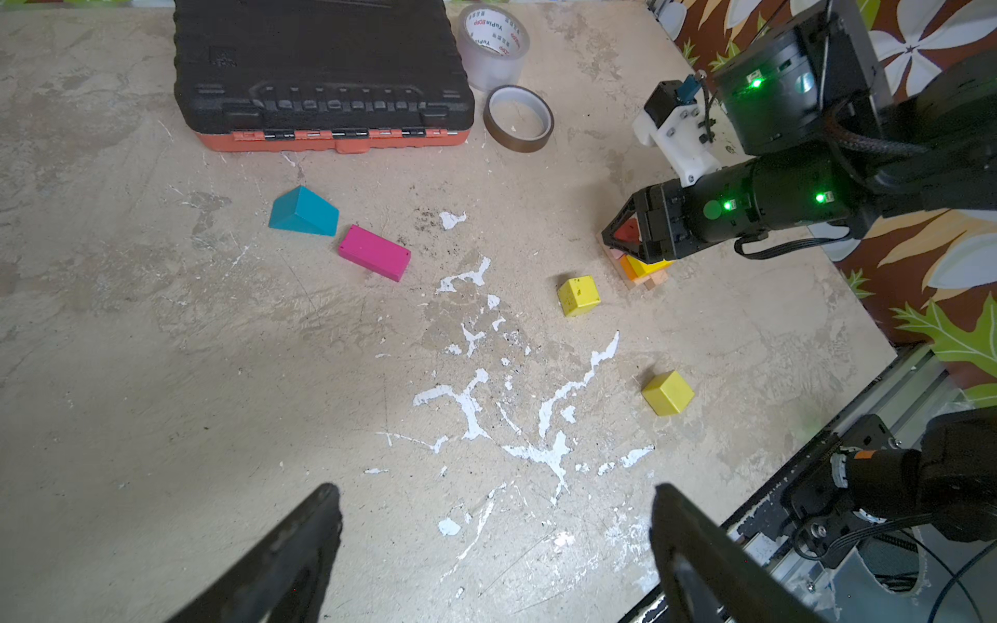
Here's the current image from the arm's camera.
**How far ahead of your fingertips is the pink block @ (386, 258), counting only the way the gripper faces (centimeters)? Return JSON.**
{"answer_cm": 25.6}

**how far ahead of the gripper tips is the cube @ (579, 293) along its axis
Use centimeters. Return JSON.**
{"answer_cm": 26.4}

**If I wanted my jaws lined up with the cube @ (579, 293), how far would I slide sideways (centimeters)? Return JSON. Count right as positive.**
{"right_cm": 9.0}

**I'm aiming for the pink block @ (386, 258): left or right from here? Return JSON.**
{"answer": "left"}

